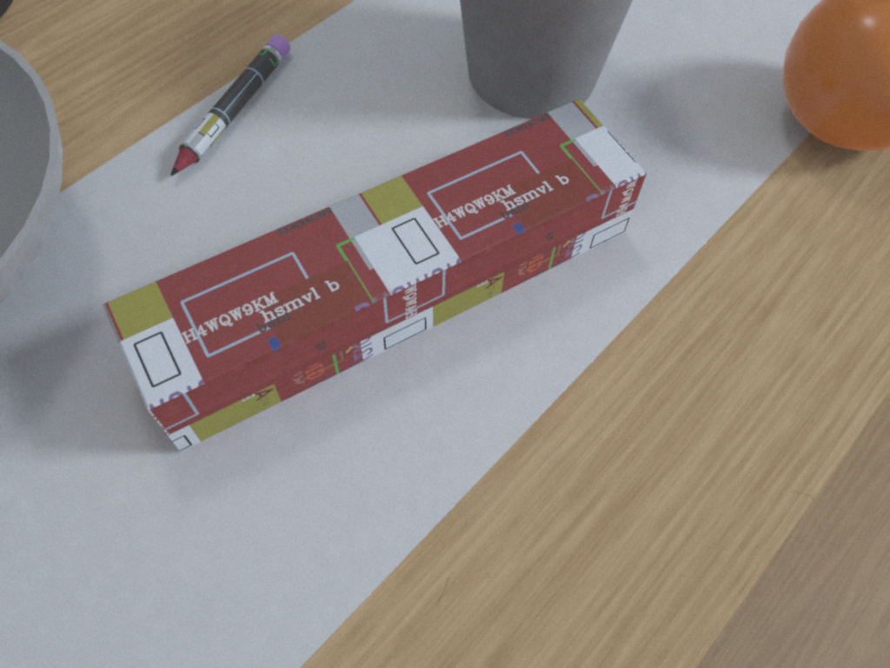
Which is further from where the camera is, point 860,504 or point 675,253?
point 860,504

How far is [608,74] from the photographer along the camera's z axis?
0.38m

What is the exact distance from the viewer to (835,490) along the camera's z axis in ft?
4.09

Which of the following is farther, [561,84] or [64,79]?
[64,79]

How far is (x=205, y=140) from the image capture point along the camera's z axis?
34.7 centimetres

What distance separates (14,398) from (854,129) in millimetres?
356

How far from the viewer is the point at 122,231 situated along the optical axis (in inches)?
13.06

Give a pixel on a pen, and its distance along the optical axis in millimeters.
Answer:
(231, 103), 356 millimeters

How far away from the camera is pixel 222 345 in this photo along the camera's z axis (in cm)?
26.1

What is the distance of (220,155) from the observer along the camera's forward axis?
353 mm

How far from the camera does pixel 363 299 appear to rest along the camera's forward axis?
0.27 m

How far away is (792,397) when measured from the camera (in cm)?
30.0

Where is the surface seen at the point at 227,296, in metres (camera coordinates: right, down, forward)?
(-0.076, -0.013, 0.271)

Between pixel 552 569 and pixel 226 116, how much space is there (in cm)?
24.2

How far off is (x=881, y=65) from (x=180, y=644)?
33.8 cm

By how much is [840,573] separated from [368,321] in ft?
3.81

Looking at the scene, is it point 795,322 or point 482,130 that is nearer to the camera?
point 795,322

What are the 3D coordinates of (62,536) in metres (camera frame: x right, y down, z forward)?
(-0.133, 0.070, 0.269)
